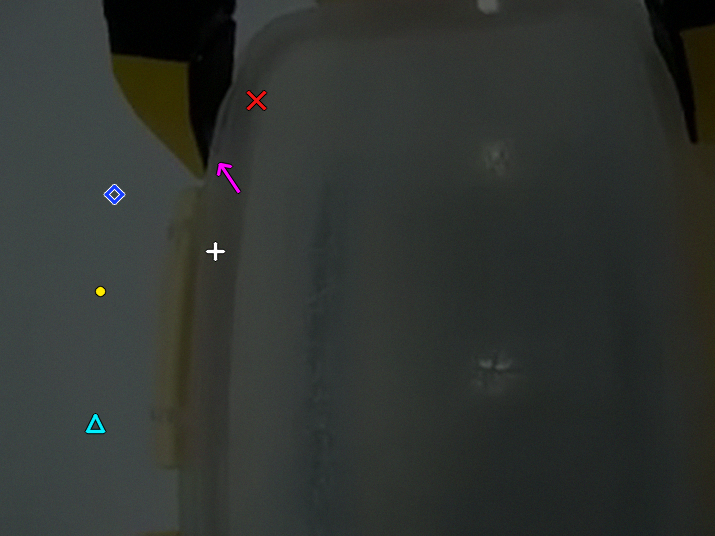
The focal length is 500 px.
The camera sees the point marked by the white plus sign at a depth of 11.1 centimetres.
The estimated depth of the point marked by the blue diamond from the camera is 23.7 centimetres.
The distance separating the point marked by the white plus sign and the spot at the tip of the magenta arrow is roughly 2.2 centimetres.
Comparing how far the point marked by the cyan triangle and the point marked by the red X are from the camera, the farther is the point marked by the cyan triangle.
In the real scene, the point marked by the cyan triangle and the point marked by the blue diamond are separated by 11.1 centimetres, point to point.
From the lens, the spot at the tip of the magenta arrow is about 11.8 centimetres away.
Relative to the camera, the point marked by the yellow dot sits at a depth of 22.0 centimetres.
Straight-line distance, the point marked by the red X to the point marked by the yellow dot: 14.9 centimetres.
